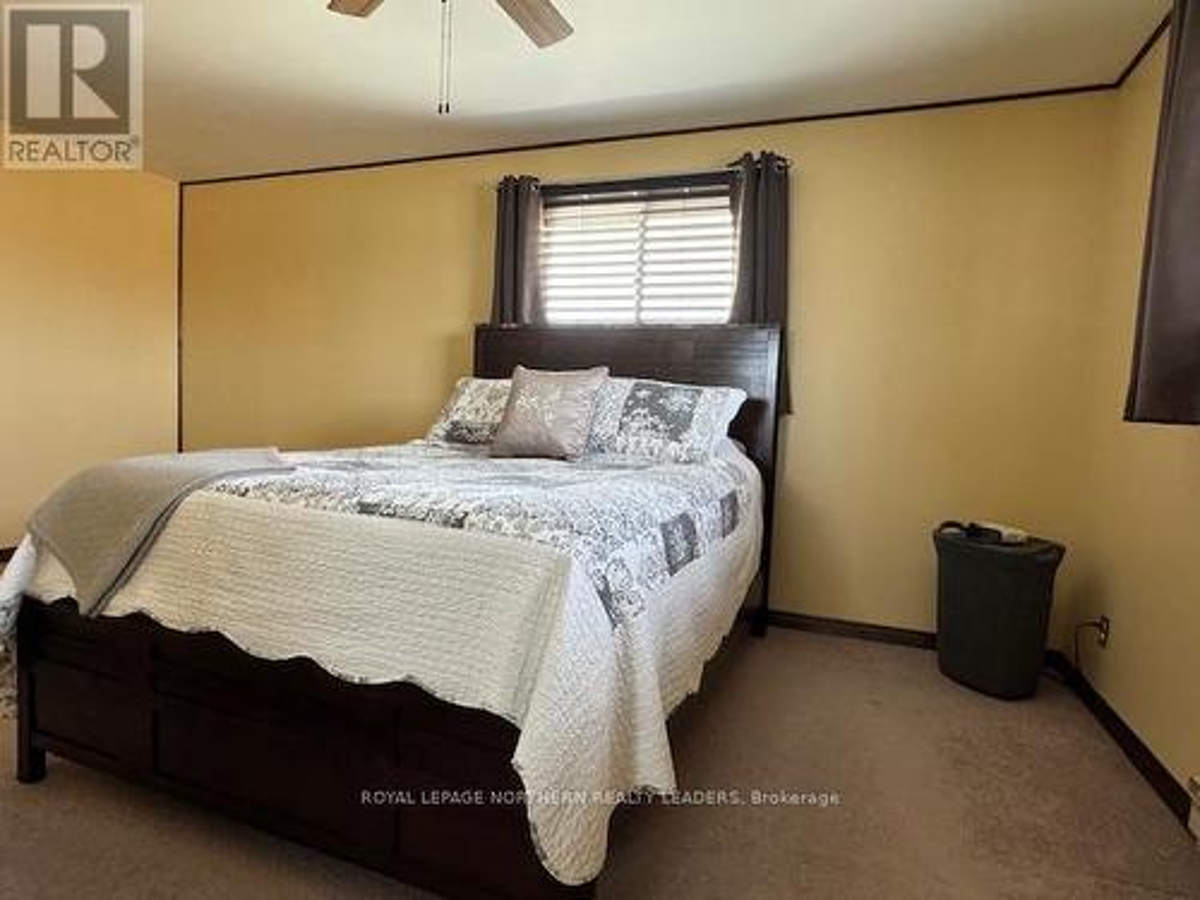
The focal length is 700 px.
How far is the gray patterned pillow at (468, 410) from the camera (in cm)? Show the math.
Edges: (426, 438), (510, 380)
True size ≈ 45.3 cm
Apparent size = √((510 − 426)² + (438 − 380)²) = 102 px
Distance = focal length × true size ÷ apparent size = 700 × 45.3 ÷ 102 = 310.9 cm
